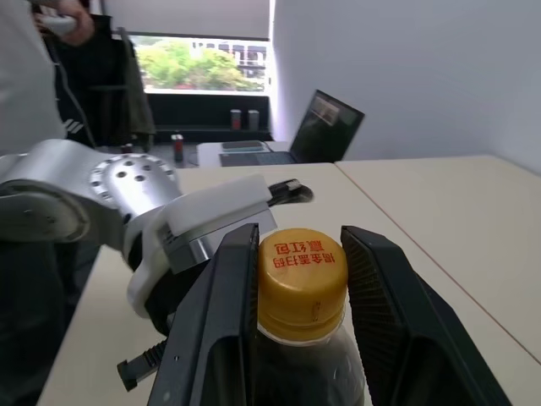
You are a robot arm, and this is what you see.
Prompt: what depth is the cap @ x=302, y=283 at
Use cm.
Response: Looks like 8.1 centimeters.

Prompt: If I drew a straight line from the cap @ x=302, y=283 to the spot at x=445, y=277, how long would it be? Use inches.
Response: approx 13.5 inches

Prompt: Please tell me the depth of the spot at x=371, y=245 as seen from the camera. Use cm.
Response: 7.7 centimeters or so.

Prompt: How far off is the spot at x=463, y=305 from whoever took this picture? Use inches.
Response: Somewhere near 12.8 inches.

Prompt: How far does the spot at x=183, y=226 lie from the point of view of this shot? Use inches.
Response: It's roughly 4.8 inches from the lens.

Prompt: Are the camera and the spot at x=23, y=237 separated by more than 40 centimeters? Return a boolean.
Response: False

